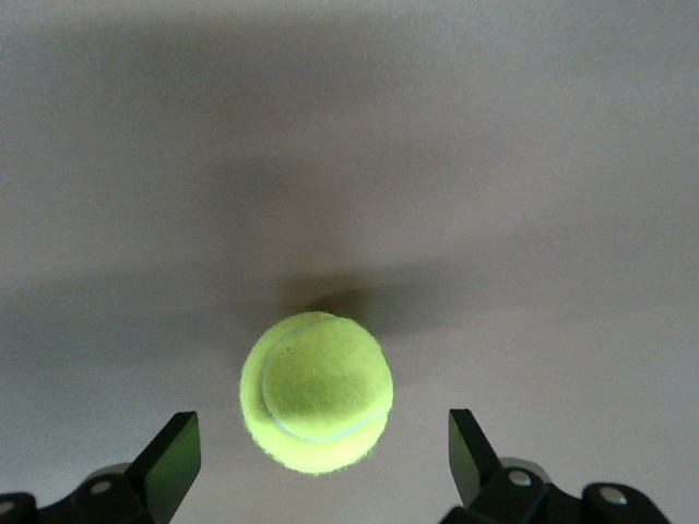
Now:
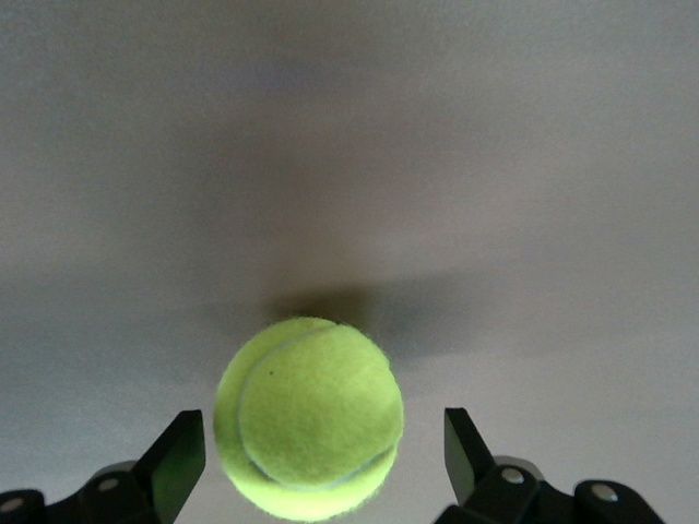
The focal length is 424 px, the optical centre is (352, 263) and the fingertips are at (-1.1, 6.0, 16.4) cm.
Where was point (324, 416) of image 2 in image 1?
[329, 381]
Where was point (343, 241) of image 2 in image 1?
[346, 245]
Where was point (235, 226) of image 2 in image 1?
[256, 235]
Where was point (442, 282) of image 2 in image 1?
[436, 273]
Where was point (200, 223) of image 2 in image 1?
[226, 233]
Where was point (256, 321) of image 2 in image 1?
[272, 316]
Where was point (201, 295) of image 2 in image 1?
[227, 293]
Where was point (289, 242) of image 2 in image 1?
[301, 247]
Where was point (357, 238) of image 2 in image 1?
[361, 239]
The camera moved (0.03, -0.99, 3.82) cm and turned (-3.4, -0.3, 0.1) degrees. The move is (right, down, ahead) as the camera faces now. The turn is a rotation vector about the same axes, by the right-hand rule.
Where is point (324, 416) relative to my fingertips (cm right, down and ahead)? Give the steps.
Match in image 1: (329, 381)
Lens distortion: small
Corrected for the turn = (329, 381) rotated by (3.4, 0.3, -0.1) degrees = (332, 354)
Parallax in y = 354 - 416 = -62 px
Pixels from centre = 354 - 263 = 91 px
Depth = (focal length * move down - pixels from centre * move ahead) / parallax = (424 * (-0.99) - 91 * 3.82) / (-62) = (-419.76 - 347.62) / (-62) = -767.38 / (-62) = 12.4 cm
Right of the camera = (x - centre x) * depth / focal length = (324 - 352) * 12.4 / 424 = -0.8 cm
Down from the camera = (y - centre y) * depth / focal length = (416 - 263) * 12.4 / 424 = 4.5 cm
Offset = (right, down, depth) - fingertips = (-0.8, 4.5, 12.4) - (-1.1, 6.0, 16.4) = (0.3, -1.5, -4.0) cm
Between the fingers? no
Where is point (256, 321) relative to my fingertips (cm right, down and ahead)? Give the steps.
Match in image 1: (272, 316)
Lens distortion: small
Corrected for the turn = (272, 316) rotated by (3.4, 0.3, -0.1) degrees = (275, 291)
Parallax in y = 291 - 321 = -30 px
Pixels from centre = 291 - 263 = 28 px
Depth = (focal length * move down - pixels from centre * move ahead) / parallax = (424 * (-0.99) - 28 * 3.82) / (-30) = (-419.76 - 106.96) / (-30) = -526.72 / (-30) = 17.6 cm
Right of the camera = (x - centre x) * depth / focal length = (256 - 352) * 17.6 / 424 = -4.0 cm
Down from the camera = (y - centre y) * depth / focal length = (321 - 263) * 17.6 / 424 = 2.4 cm
Offset = (right, down, depth) - fingertips = (-4.0, 2.4, 17.6) - (-1.1, 6.0, 16.4) = (-2.9, -3.6, 1.2) cm
Between the fingers? no
